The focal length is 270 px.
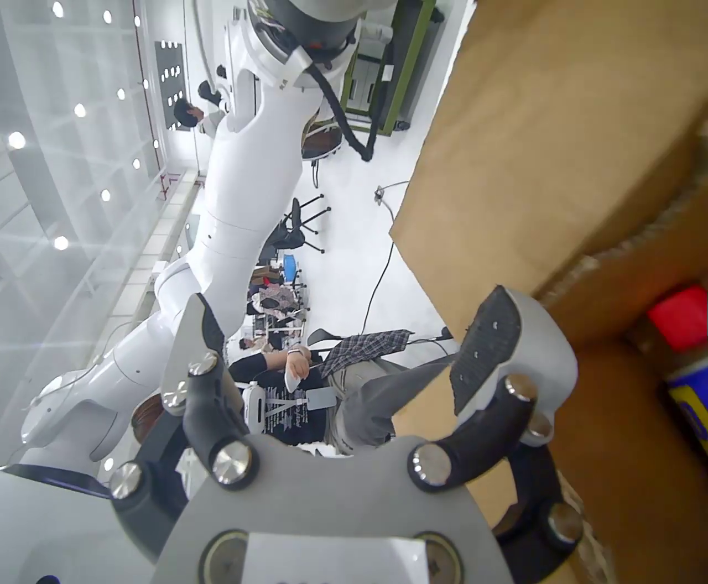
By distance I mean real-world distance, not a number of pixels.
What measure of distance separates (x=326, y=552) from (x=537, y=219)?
0.14 m

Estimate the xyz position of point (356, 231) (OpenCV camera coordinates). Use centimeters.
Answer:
(10.7, -47.2, 237.7)

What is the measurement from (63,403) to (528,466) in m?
0.55

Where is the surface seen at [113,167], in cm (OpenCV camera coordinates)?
(-399.1, -202.9, 435.6)

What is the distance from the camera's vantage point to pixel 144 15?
402.8cm

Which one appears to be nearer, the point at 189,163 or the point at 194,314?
the point at 194,314

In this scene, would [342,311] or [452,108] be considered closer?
[452,108]

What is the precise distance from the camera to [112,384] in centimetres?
36.7

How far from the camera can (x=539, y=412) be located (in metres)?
0.07

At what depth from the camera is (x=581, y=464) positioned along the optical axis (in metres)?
0.12

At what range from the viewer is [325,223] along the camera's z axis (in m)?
3.21

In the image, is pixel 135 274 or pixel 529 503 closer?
pixel 529 503

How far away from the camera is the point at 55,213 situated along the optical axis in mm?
3475

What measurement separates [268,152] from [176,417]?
8.31 inches

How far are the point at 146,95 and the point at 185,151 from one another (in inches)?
45.17

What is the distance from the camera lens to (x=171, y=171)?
18.307 feet

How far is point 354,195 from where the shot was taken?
2.41 meters
